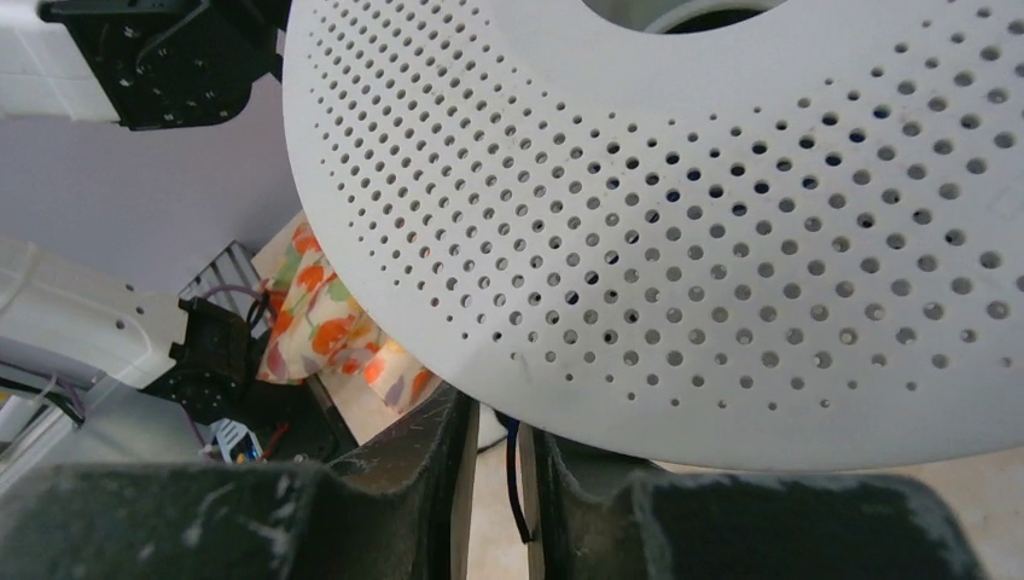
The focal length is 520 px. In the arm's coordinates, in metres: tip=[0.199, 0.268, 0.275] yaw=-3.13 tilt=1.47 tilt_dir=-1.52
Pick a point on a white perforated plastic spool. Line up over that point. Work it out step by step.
White perforated plastic spool: at (676, 232)
Going straight down, the gripper lands at: (498, 365)
Offset right in the image ≈ 0.056 m
Offset up in the image ≈ -0.013 m, ignoring height (the point only appears above the landing spot because of the viewpoint)
Image right, in the arm's axes = (cos(yaw), sin(yaw)) = (cos(-3.13), sin(-3.13)) = (-1.000, -0.012)
Image up, in the arm's axes = (-sin(yaw), cos(yaw)) = (0.012, -1.000)
Move = offset right · image right + offset up · image up = 0.056 · (-1.000, -0.012) + (-0.013) · (0.012, -1.000) = (-0.056, 0.012) m
Goal = tip + move = (0.199, 0.268) + (-0.056, 0.012) = (0.143, 0.280) m
Length of the move = √((-0.056)² + 0.012²) = 0.057 m
Lined up already (within 0.02 m)? 0.057 ≥ 0.02, so no
